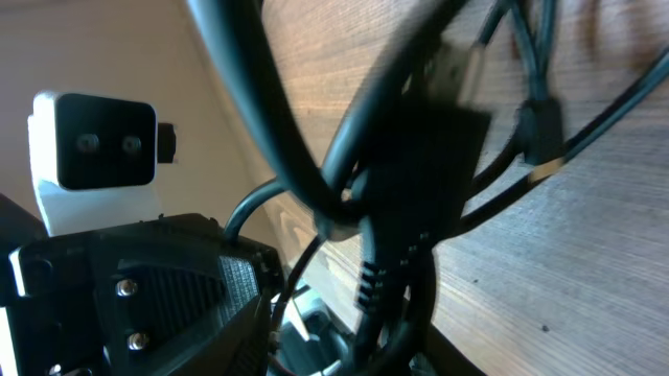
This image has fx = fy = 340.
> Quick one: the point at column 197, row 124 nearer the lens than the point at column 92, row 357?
no
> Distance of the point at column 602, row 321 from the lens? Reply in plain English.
Somewhere near 15.9 centimeters.
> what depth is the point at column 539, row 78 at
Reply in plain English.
I'd estimate 13.0 centimeters.
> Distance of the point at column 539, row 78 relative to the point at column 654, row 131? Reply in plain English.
Looks like 4.0 centimeters.
